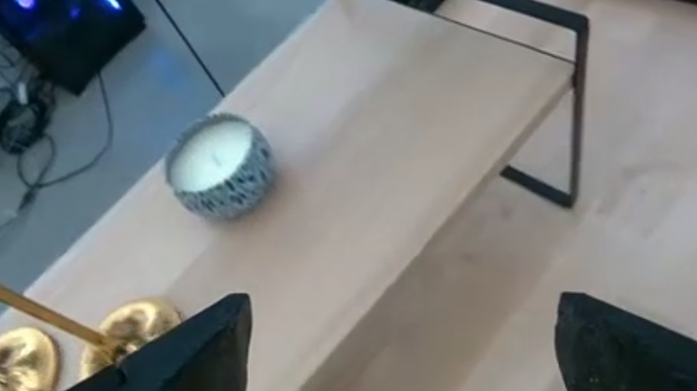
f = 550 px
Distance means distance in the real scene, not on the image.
For the log: distance between the spot at pixel column 260, row 107 and the spot at pixel column 296, row 204? Answer: 90 mm
Using depth, how far is the spot at pixel column 414, row 88 from the spot at pixel column 552, row 255? Answer: 173 mm
Which is nearer to us in this shot, the spot at pixel column 260, row 107 or the spot at pixel column 296, row 204? Answer: the spot at pixel column 296, row 204
